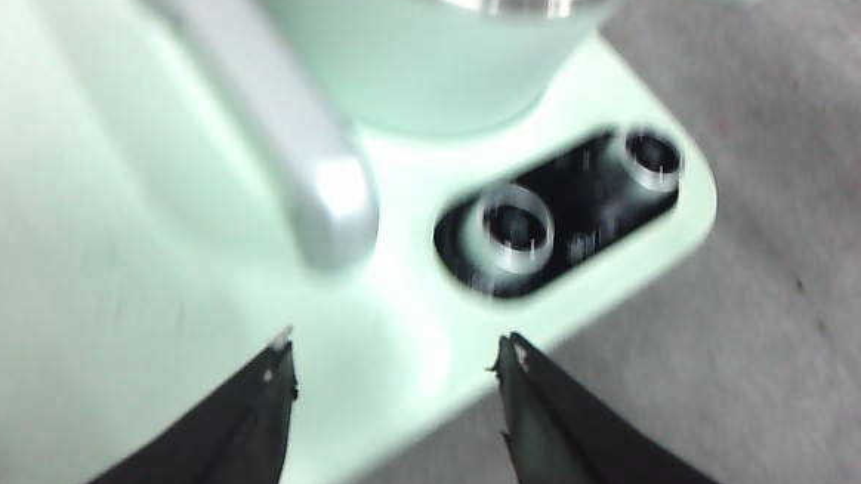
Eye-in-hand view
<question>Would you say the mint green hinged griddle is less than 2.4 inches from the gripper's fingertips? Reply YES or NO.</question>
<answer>NO</answer>
